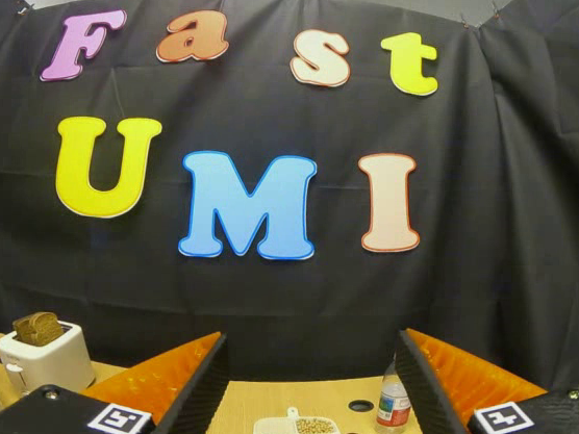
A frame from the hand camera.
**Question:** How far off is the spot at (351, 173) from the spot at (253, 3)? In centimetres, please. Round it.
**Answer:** approximately 76 centimetres

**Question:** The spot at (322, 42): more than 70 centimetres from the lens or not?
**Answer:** yes

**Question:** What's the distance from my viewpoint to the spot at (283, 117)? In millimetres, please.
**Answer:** approximately 876 millimetres

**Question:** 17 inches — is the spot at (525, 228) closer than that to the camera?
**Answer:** no

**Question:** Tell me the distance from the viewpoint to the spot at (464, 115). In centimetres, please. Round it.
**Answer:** approximately 90 centimetres

